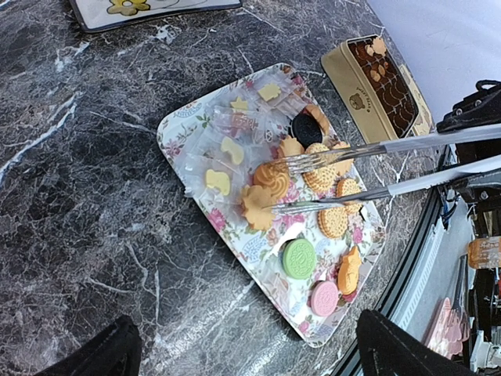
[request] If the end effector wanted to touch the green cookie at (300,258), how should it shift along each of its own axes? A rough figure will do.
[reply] Move the gripper 6 centimeters right, 9 centimeters down and 16 centimeters forward.
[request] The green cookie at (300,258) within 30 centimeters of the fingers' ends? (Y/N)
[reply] Y.
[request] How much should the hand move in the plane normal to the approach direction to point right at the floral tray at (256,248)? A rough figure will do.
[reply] Aligning the claw with the floral tray at (256,248) in the gripper frame takes 1 centimeter right and 7 centimeters down.
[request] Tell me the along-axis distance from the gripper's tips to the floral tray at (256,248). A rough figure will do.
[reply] It's 15 centimeters.
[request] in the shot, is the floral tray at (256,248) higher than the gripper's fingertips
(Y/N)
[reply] Y.
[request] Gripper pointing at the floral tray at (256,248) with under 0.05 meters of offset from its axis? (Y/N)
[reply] N.
